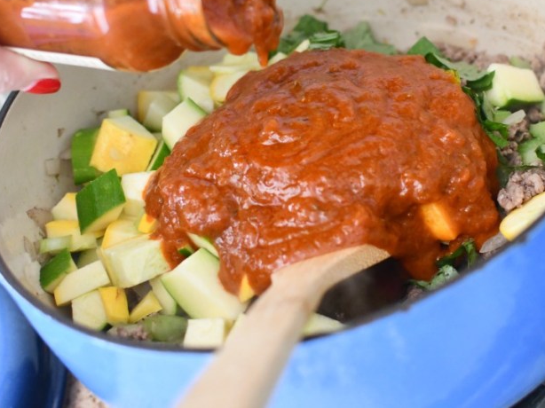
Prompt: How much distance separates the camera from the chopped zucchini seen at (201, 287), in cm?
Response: 56.6 cm

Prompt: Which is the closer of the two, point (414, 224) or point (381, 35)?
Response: point (414, 224)

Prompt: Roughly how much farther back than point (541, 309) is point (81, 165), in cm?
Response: 14.4 cm

